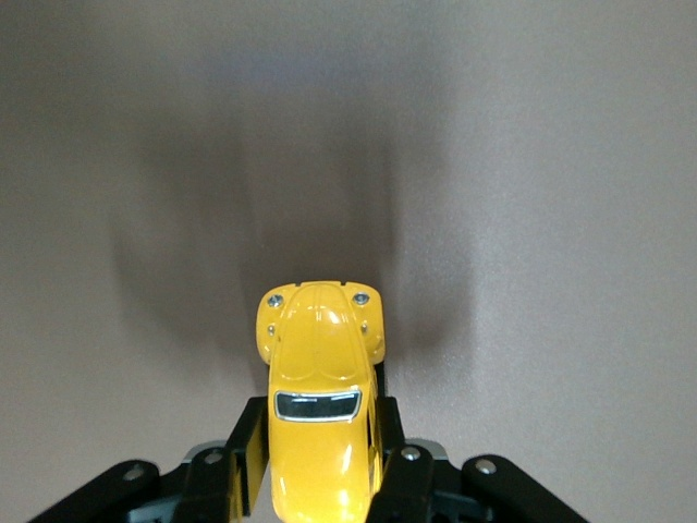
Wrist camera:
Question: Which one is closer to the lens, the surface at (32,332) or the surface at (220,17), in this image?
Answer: the surface at (220,17)

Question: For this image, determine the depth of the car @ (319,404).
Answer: approx. 0.136 m

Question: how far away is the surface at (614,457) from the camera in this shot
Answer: approx. 0.174 m

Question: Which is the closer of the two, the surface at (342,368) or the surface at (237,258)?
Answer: the surface at (342,368)

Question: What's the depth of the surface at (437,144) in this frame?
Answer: approx. 0.157 m

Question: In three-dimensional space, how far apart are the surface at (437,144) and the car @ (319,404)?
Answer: approx. 0.102 m

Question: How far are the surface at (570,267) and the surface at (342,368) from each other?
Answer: approx. 0.096 m

